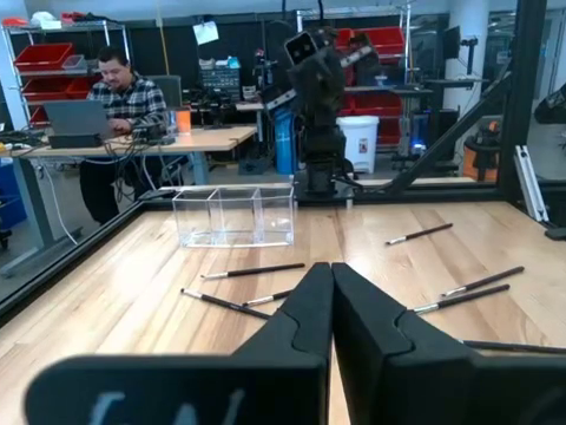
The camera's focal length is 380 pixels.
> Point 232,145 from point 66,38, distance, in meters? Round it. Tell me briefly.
roughly 3.9 metres
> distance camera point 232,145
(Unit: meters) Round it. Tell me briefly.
Point 232,145 sits about 2.0 metres away.
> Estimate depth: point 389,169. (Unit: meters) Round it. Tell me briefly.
About 4.1 metres.
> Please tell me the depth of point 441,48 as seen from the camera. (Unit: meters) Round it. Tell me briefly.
Maybe 3.9 metres.
